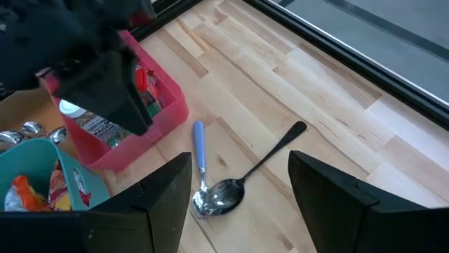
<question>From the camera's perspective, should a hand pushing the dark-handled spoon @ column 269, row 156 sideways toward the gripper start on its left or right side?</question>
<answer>right</answer>
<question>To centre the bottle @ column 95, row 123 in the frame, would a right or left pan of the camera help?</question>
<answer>left</answer>
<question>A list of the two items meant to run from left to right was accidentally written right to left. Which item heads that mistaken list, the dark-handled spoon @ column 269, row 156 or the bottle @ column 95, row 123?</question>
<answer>the dark-handled spoon</answer>
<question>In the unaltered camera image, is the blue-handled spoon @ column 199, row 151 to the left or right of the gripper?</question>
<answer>left</answer>
